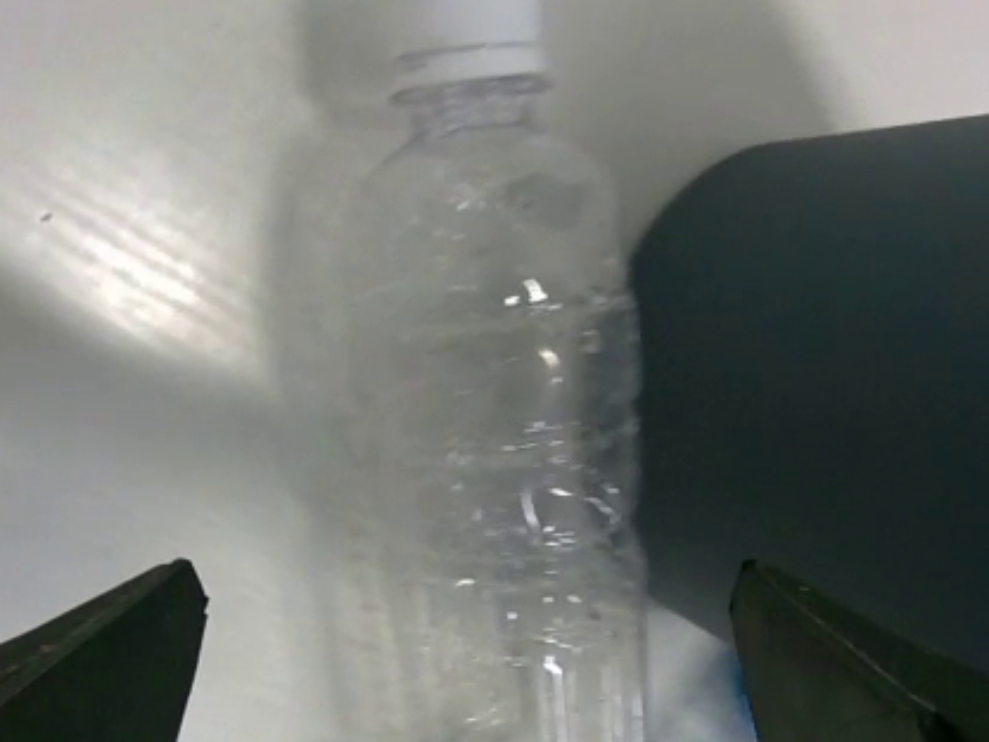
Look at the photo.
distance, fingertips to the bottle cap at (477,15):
4.1 inches
